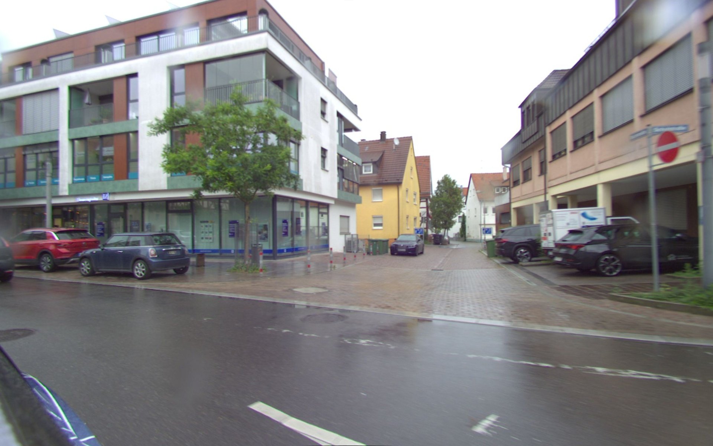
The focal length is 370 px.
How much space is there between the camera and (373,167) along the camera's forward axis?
38.4 meters

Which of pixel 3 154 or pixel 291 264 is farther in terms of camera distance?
pixel 3 154

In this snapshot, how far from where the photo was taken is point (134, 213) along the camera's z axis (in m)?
23.1

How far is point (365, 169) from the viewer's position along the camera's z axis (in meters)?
39.1

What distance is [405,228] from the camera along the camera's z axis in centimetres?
3760

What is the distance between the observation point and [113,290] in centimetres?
961

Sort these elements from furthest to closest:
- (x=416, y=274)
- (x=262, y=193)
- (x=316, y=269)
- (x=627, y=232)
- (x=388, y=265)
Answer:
(x=388, y=265) → (x=262, y=193) → (x=316, y=269) → (x=416, y=274) → (x=627, y=232)

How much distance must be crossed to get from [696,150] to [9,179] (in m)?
33.7

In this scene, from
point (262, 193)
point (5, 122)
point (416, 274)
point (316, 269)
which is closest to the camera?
point (416, 274)

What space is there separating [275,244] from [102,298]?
31.4 ft

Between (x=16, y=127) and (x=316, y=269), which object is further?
(x=16, y=127)

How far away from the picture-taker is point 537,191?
83.3 ft

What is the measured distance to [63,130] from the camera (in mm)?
20266

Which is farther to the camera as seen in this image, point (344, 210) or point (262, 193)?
point (344, 210)

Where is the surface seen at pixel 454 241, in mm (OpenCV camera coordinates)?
(20740, 3860, 74432)

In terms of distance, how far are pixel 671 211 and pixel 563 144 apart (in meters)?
5.41

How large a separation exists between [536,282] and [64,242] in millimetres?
15774

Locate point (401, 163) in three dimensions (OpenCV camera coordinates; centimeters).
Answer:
(521, -590, 3850)

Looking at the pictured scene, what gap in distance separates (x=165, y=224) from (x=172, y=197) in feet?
9.93

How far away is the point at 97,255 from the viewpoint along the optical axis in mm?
11901

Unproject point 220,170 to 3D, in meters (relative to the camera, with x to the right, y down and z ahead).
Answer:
(-4.30, -1.64, 12.22)

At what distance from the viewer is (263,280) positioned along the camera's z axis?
11682mm

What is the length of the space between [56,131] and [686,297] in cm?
2719
